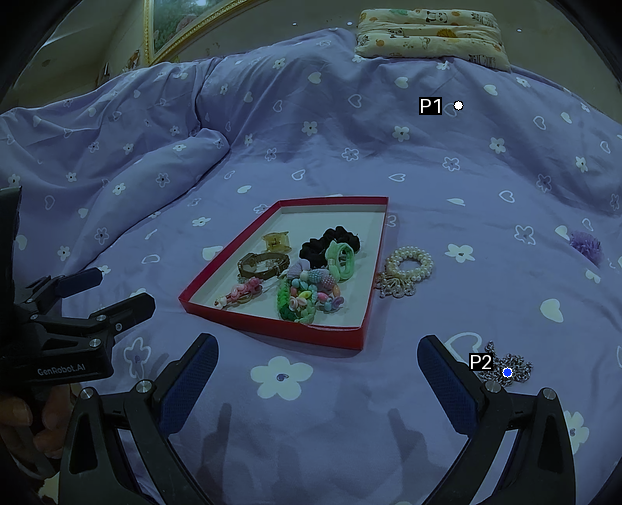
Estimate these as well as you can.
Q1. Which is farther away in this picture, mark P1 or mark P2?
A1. mark P1

